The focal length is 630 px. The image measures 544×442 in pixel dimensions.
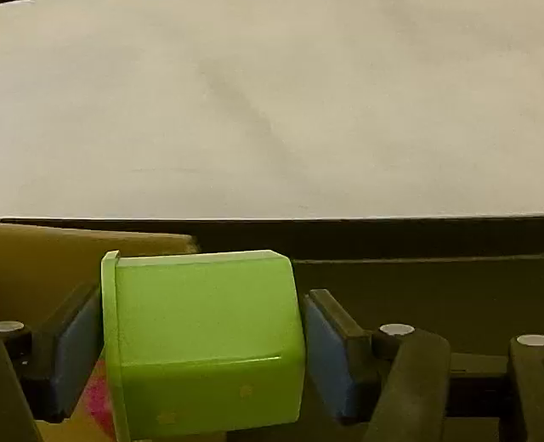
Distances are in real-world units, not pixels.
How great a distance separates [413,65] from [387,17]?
7.7 centimetres

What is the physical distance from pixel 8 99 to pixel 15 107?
19mm

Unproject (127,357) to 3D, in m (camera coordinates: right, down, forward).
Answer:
(-0.029, 0.028, 0.125)

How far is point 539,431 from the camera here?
6.7 cm

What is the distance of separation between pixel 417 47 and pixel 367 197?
17.3 cm

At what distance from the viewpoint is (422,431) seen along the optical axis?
70 millimetres

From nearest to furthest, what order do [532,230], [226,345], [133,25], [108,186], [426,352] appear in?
[426,352] < [226,345] < [532,230] < [108,186] < [133,25]

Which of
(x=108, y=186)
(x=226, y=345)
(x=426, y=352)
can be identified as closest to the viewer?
(x=426, y=352)

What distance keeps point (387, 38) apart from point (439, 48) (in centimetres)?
4.8

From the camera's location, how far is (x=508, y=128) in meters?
0.419

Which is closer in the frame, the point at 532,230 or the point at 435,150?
the point at 532,230

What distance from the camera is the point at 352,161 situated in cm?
42.4

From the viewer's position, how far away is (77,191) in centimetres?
44.4

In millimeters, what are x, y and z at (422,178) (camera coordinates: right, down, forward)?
(97, -26, 403)

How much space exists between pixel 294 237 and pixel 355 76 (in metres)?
0.191

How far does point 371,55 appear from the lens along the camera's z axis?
0.504 metres

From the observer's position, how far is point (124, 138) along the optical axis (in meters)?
0.477

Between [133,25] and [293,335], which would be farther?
[133,25]

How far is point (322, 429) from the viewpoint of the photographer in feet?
0.968

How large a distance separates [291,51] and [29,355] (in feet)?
1.520

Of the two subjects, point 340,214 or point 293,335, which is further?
point 340,214

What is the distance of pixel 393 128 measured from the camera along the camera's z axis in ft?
1.444

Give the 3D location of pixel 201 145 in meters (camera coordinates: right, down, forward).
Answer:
(-0.051, -0.055, 0.458)
